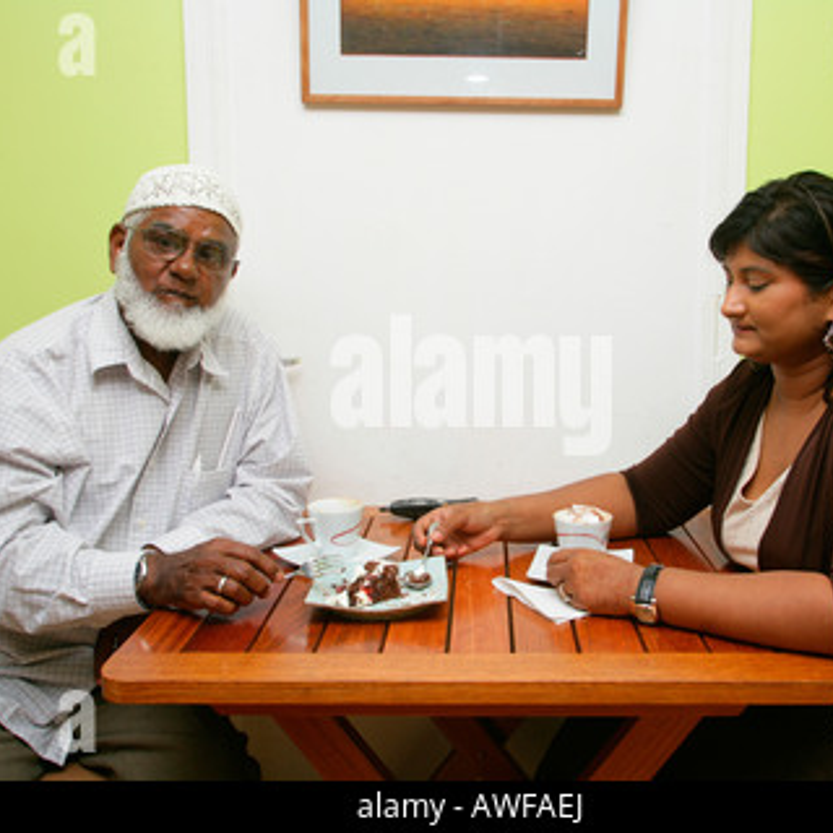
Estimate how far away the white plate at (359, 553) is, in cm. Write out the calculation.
Opposite edges: (278, 557), (399, 547)
Actual size ≈ 25.6 cm
Size in pixels = √((399 - 278)² + (557 - 547)²) = 121 px
Focal length ≈ 800 px
Distance from the camera = focal length × actual size / size in pixels = 800 × 25.6 / 121 = 169.3 cm
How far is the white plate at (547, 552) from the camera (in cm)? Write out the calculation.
Opposite edges: (532, 556), (634, 561)
Actual size ≈ 20.2 cm
Size in pixels = √((634 - 532)² + (561 - 556)²) = 102 px
Distance from the camera = focal length × actual size / size in pixels = 800 × 20.2 / 102 = 158.4 cm
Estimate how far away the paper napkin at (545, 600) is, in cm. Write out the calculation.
Opposite edges: (501, 576), (578, 619)
Actual size ≈ 15.7 cm
Size in pixels = √((578 - 501)² + (619 - 576)²) = 88 px
Distance from the camera = focal length × actual size / size in pixels = 800 × 15.7 / 88 = 142.7 cm
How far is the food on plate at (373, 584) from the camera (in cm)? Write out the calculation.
Opposite edges: (344, 590), (401, 590)
Actual size ≈ 9.9 cm
Size in pixels = 401 - 344 = 57 px
Distance from the camera = focal length × actual size / size in pixels = 800 × 9.9 / 57 = 138.9 cm
